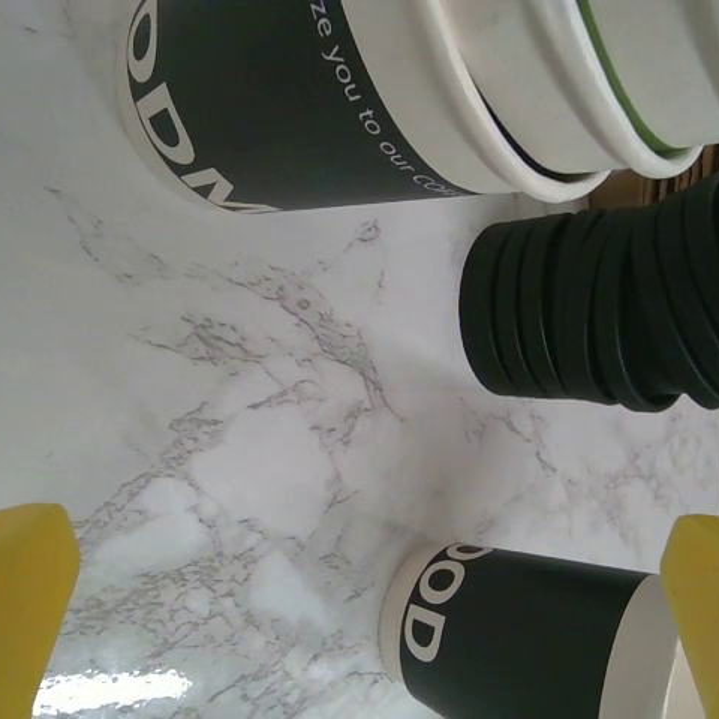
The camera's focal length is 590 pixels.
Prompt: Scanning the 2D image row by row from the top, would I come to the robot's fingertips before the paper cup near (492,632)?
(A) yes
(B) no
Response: A

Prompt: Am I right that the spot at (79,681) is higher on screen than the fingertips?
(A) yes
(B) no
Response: B

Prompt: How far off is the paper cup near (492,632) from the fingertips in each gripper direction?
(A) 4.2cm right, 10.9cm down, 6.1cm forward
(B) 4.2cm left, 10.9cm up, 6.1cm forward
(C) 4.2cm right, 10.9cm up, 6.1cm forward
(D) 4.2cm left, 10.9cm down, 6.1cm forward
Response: A

